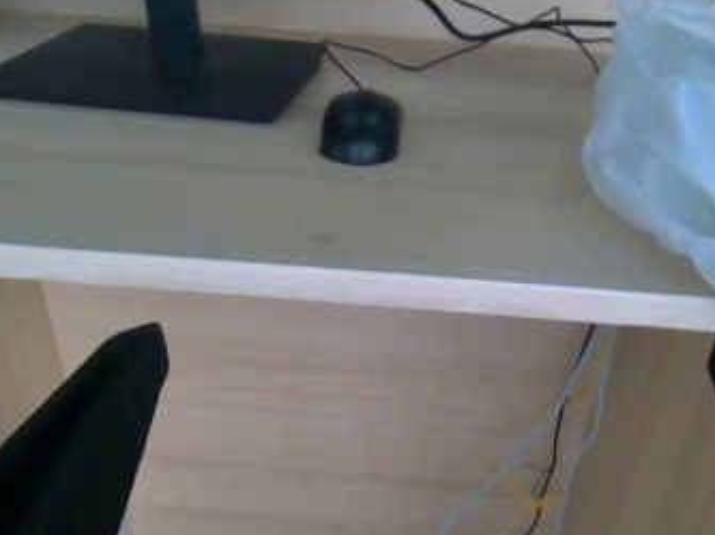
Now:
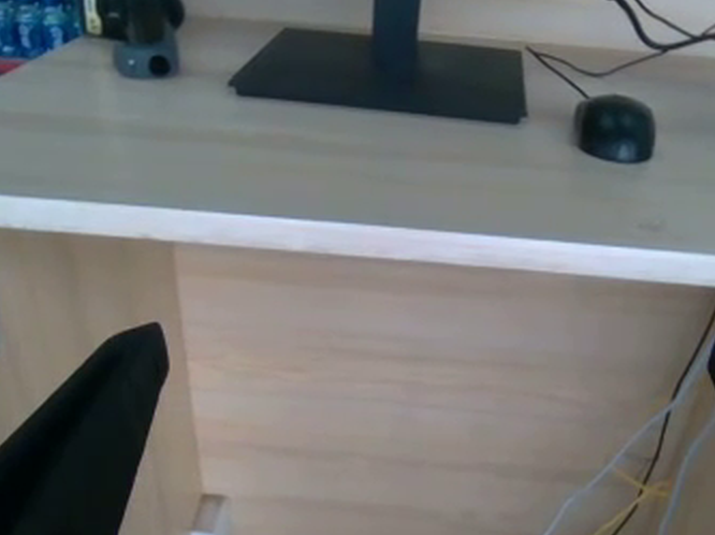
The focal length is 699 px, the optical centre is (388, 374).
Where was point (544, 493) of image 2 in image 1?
[443, 504]
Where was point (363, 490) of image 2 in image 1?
[259, 500]
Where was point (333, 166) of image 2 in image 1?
[16, 174]
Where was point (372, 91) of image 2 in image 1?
[125, 91]
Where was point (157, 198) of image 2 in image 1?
out of view
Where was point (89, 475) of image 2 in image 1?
on the gripper
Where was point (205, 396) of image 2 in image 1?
hidden
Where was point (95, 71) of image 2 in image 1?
out of view
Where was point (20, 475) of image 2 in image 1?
on the gripper
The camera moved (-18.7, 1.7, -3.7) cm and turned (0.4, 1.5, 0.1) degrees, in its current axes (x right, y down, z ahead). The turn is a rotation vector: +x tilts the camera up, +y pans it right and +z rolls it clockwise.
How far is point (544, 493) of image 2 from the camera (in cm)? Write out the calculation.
Same point in image 1: (443, 504)
Lens distortion: small
Without the rotation = (443, 504) rotated by (-0.4, -1.5, -0.1) degrees = (425, 509)
Parallax in x = 425 − 544 = -119 px
Pixels from centre = 425 − 388 = 37 px
Depth = (focal length × move right − pixels from centre × move ahead) ÷ parallax = (699 × (-18.7) − 37 × (-3.7)) ÷ (-119) = (-13071.3 − (-136.9)) ÷ (-119) = -12934.4 ÷ (-119) = 108.7 cm
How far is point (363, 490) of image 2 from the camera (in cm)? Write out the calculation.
Same point in image 1: (259, 500)
Lens distortion: small
Without the rotation = (259, 500) rotated by (-0.4, -1.5, -0.1) degrees = (240, 506)
Parallax in x = 240 − 363 = -123 px
Pixels from centre = 240 − 388 = -148 px
Depth = (focal length × move right − pixels from centre × move ahead) ÷ parallax = (699 × (-18.7) − (-148) × (-3.7)) ÷ (-123) = (-13071.3 − 547.6) ÷ (-123) = -13618.9 ÷ (-123) = 110.7 cm
